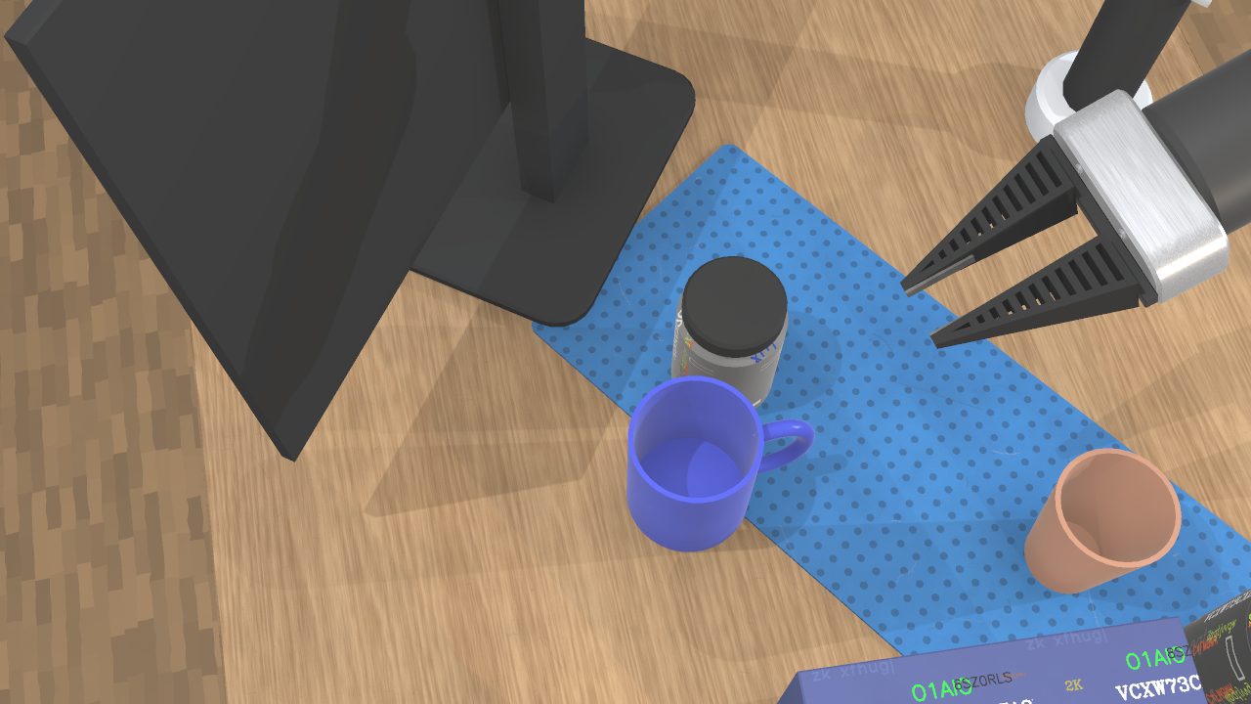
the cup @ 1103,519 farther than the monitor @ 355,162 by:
15.1cm
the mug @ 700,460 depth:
80.7cm
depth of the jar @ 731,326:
73.3cm
